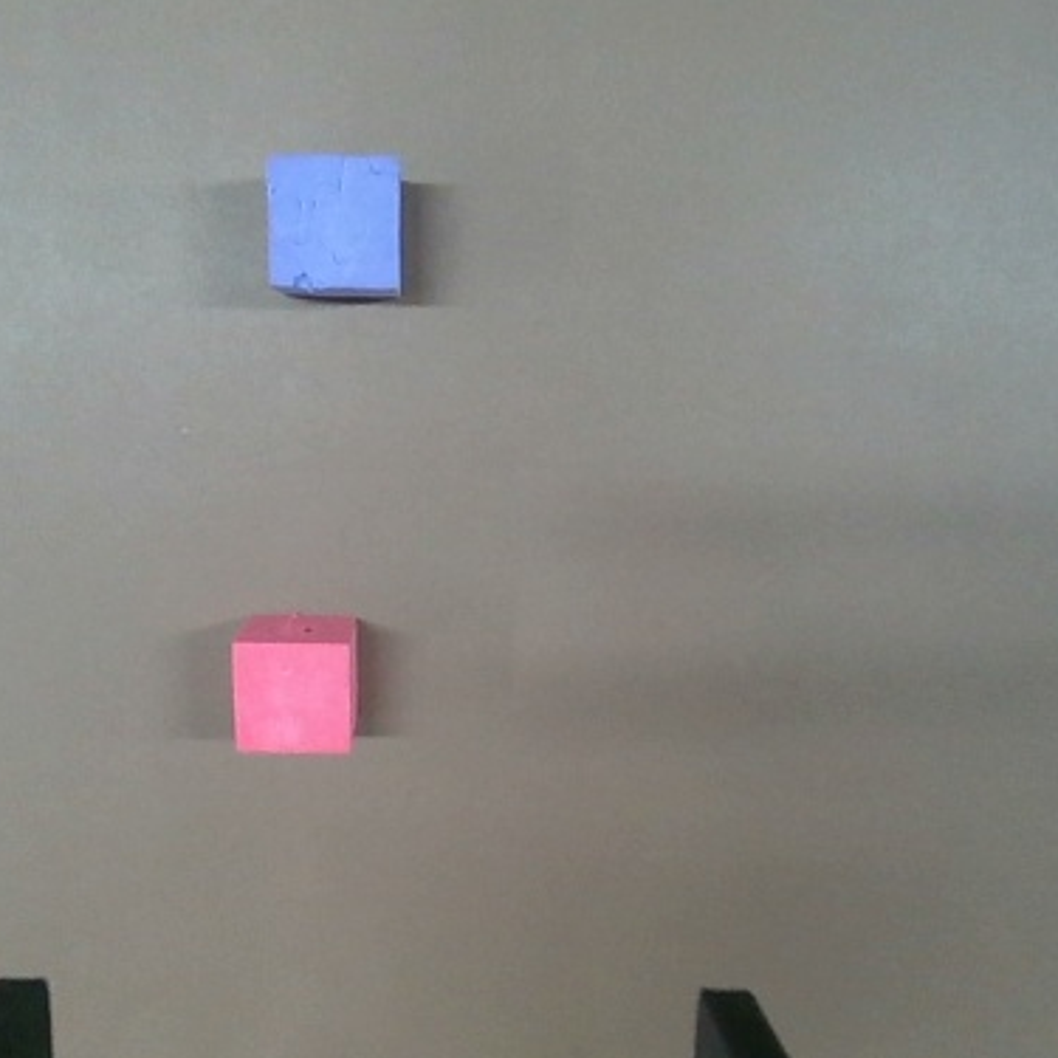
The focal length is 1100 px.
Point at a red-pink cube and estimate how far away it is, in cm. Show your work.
Pixel: (294, 655)
Edge pixels: (235, 684), (356, 684)
Apparent size = 356 - 235 = 121 px
Physical size ≈ 6.2 cm
Distance = focal length * physical size / apparent size = 1100 * 6.2 / 121 = 56.4 cm
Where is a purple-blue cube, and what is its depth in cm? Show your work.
Pixel: (337, 204)
Edge pixels: (335, 156), (335, 294)
Apparent size = 294 - 156 = 138 px
Physical size ≈ 6.1 cm
Distance = focal length * physical size / apparent size = 1100 * 6.1 / 138 = 48.6 cm
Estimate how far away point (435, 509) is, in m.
0.598
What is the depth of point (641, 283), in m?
0.572
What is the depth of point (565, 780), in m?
0.636
